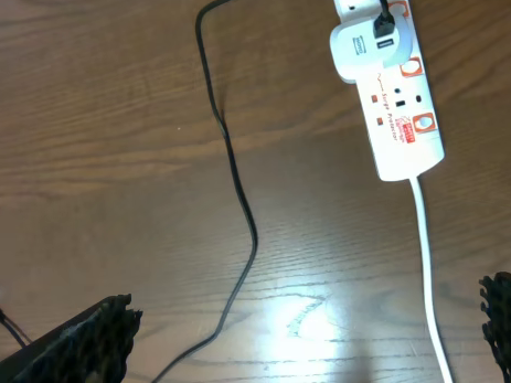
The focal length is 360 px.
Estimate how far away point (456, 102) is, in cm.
35.4
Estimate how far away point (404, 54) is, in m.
0.306
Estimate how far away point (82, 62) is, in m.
0.414
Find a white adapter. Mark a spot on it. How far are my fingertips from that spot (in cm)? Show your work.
Where the fingertips would meet: at (293, 314), depth ≈ 9.5 cm
White adapter: at (378, 62), depth ≈ 30.7 cm
Forward = object depth − fingertip depth = 30.7 − 9.5 = 21.2 cm
Right of the fingertips ≈ 7.2 cm
Down from the fingertips ≈ -13.8 cm
Distance = √(forward² + right² + down²) = √(21.2² + 7.2² + (-13.8)²) = 26.3 cm
